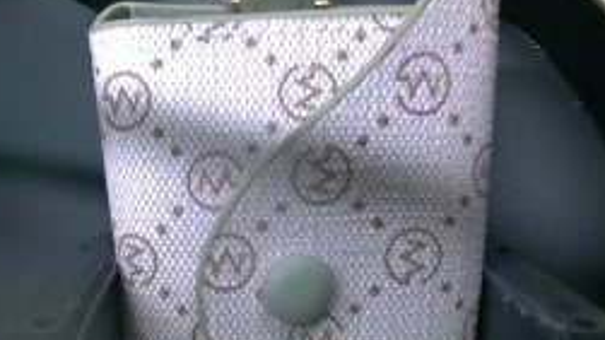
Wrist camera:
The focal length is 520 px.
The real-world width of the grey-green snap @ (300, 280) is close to 0.4 inches.
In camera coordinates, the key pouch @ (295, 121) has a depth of 2.9 inches.
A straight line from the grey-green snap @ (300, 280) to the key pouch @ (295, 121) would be 0.9 inches long.
